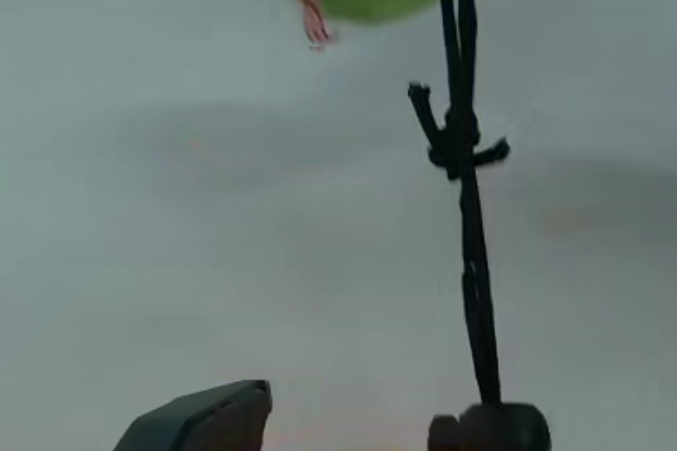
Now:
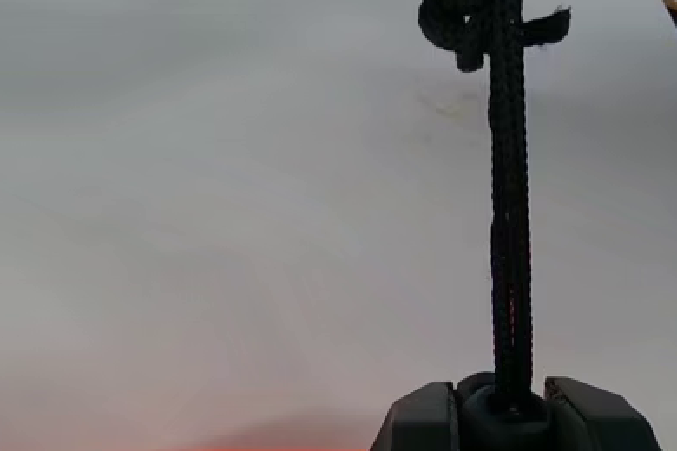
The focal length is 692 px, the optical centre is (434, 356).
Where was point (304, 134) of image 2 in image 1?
[424, 239]
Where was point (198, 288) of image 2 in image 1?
[332, 365]
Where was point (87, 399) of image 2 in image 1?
hidden
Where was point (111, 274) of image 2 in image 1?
[266, 353]
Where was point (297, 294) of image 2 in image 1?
[411, 372]
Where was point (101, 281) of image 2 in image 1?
[258, 358]
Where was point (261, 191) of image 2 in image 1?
[386, 287]
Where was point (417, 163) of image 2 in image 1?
[519, 262]
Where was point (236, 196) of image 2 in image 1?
[366, 291]
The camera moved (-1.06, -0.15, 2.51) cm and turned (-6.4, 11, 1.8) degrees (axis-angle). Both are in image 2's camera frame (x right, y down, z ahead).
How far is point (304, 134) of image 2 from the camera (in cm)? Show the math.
Same point in image 1: (424, 239)
Lens distortion: small
With the camera's turn undone = (424, 239) rotated by (6.4, -11, -1.8) degrees = (282, 156)
Parallax in x = 282 − 304 = -22 px
Pixels from centre = 282 − 434 = -152 px
Depth = (focal length × move right − pixels from centre × move ahead) ÷ parallax = (692 × (-1.06) − (-152) × 2.51) ÷ (-22) = (-733.52 − (-381.52)) ÷ (-22) = -352 ÷ (-22) = 16.0 cm
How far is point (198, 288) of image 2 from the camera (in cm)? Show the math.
Same point in image 1: (332, 365)
Lens distortion: small
With the camera's turn undone = (332, 365) rotated by (6.4, -11, -1.8) degrees = (189, 291)
Parallax in x = 189 − 198 = -9 px, too small to triangulate
Estimated depth ≈ 14.1 cm
